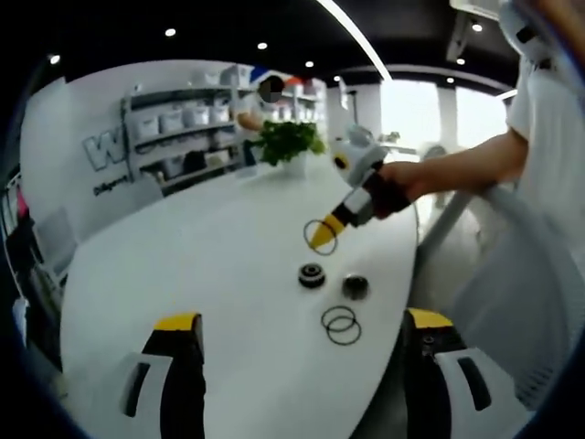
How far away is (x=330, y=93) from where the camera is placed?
4.31m

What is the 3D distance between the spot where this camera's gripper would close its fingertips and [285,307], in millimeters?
156

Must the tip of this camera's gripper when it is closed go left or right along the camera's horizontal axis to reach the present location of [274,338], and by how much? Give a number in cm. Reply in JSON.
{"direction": "left", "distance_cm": 3.3}

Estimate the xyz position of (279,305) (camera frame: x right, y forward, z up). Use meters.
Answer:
(-0.028, 0.263, -0.116)

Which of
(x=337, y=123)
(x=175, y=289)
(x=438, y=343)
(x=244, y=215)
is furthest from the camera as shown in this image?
(x=337, y=123)

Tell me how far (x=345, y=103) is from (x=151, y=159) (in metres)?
2.46

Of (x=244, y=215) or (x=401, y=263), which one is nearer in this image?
(x=401, y=263)

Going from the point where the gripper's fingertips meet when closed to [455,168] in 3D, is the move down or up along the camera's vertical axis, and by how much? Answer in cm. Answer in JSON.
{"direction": "up", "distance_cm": 14.3}

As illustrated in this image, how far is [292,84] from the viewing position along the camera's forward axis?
3199 mm

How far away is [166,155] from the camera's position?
2.03 metres

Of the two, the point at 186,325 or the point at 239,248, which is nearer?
the point at 186,325

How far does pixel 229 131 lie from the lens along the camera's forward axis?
262.4 centimetres

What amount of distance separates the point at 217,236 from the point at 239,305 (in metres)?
0.25

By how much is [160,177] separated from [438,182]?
2.33 metres

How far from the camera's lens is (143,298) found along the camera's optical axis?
263 millimetres

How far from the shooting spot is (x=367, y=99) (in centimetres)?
416.2

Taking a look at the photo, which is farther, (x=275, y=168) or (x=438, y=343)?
(x=275, y=168)

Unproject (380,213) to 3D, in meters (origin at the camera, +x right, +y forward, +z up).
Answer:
(0.123, 0.273, 0.016)

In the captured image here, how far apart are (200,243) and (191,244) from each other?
27 millimetres

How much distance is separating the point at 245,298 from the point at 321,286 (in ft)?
0.39

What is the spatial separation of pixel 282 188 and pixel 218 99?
260.4 cm

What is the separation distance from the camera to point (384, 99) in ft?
12.82

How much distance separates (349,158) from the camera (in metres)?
0.26

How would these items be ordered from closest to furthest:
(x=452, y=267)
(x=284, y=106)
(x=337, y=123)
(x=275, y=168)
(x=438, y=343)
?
(x=438, y=343), (x=452, y=267), (x=275, y=168), (x=284, y=106), (x=337, y=123)

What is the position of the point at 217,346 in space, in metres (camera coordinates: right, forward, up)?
(-0.105, 0.198, -0.156)

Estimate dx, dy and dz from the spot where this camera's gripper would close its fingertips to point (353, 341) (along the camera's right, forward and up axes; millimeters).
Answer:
(62, 81, -82)

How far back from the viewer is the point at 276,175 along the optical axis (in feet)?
3.42
